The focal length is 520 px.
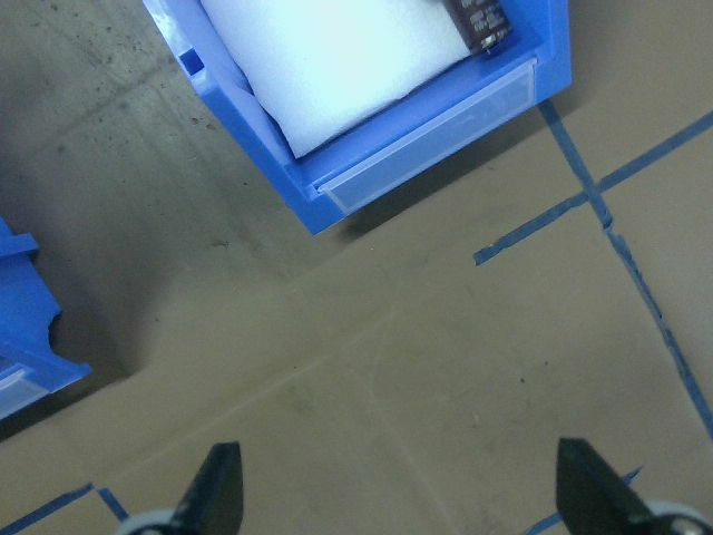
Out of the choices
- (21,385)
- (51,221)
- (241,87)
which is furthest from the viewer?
(51,221)

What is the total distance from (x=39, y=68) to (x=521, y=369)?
17.48 inches

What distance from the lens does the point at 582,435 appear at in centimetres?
43.8

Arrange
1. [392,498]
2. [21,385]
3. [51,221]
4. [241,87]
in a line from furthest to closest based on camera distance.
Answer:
[392,498] > [51,221] > [21,385] > [241,87]

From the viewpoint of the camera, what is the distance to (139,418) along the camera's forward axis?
0.434 metres

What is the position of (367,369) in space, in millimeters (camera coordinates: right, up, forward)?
(5, -85, 427)

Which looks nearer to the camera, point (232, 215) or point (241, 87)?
point (241, 87)

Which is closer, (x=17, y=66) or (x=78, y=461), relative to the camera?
(x=17, y=66)

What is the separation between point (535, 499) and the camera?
1.472 feet

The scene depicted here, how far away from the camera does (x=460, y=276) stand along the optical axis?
1.356 ft

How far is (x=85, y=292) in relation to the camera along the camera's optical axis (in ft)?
1.362

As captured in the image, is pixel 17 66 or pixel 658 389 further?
pixel 658 389

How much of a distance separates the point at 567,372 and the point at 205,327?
0.989 ft

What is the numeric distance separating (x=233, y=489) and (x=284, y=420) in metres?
0.308

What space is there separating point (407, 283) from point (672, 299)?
8.50 inches

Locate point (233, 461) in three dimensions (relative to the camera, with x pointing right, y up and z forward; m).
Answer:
(-0.034, -0.052, 0.136)

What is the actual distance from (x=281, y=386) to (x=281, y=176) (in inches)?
7.63

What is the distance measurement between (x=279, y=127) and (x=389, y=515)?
1.110ft

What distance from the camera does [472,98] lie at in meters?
0.321

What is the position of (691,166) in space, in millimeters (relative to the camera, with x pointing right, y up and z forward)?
(256, 78, 398)

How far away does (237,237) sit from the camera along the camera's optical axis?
0.408 m

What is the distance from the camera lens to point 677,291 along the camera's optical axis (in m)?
0.416

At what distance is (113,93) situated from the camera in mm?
388
